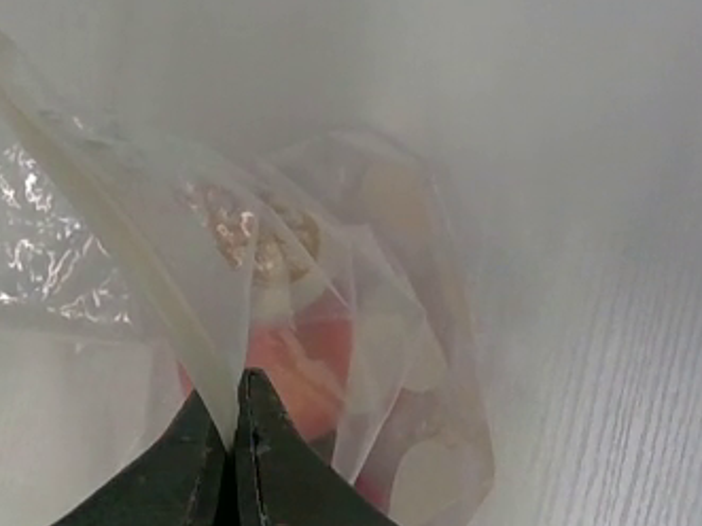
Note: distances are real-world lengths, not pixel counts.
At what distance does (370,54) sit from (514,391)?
135 mm

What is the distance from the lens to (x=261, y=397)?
12.6 centimetres

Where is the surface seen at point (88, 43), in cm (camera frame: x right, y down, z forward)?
(-10.8, -9.0, 33.2)

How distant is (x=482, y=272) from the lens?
307 mm

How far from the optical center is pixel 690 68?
30.2 centimetres

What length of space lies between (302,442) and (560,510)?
217 mm

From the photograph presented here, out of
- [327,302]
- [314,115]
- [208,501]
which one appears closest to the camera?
[208,501]

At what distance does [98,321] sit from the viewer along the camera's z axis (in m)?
0.328

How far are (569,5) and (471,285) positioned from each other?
0.349ft

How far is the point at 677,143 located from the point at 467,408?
0.117 metres

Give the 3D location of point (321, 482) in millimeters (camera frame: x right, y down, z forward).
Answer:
(-4, 25, 95)

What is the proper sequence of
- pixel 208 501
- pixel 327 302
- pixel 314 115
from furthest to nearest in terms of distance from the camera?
pixel 314 115, pixel 327 302, pixel 208 501

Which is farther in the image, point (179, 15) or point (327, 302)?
point (179, 15)

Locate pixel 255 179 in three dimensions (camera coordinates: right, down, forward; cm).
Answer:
(-3.6, -3.2, 31.3)

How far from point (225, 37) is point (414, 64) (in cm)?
7.5

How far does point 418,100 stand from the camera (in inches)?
12.34

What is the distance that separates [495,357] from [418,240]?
0.050 metres

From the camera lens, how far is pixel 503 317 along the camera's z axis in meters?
0.305

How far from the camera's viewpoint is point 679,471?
11.62 inches

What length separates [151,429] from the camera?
0.323 m

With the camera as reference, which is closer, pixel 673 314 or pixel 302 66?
pixel 673 314

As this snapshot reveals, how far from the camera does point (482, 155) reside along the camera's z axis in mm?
309

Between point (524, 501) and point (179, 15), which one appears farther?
point (179, 15)
